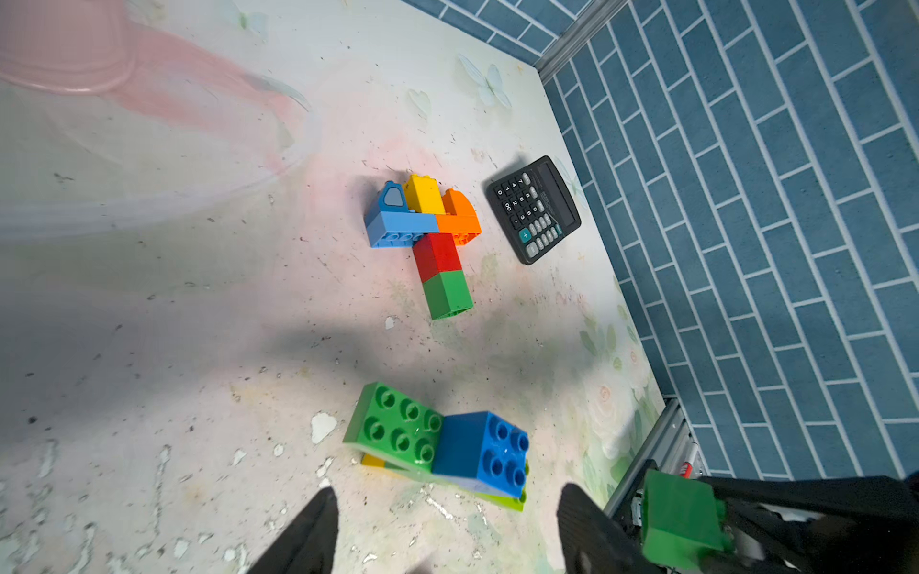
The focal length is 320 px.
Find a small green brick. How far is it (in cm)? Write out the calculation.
Location: (448, 295)
Endpoints: (440, 272), (454, 315)
Size in the image = √((454 - 440)² + (315 - 272)²) = 45 px
Physical size ≈ 4.1 cm
Distance from the camera = focal length · physical size / size in the image = 320 · 4.1 / 45 = 29.2 cm
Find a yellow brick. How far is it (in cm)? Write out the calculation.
Location: (422, 192)
Endpoints: (417, 175), (427, 213)
Size in the image = √((427 - 417)² + (213 - 175)²) = 39 px
Physical size ≈ 4.0 cm
Distance from the camera = focal length · physical size / size in the image = 320 · 4.0 / 39 = 32.8 cm
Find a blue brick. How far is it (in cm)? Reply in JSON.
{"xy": [809, 92], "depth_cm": 47.0}
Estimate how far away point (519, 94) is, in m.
0.59
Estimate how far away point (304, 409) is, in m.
0.24
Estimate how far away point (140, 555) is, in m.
0.17
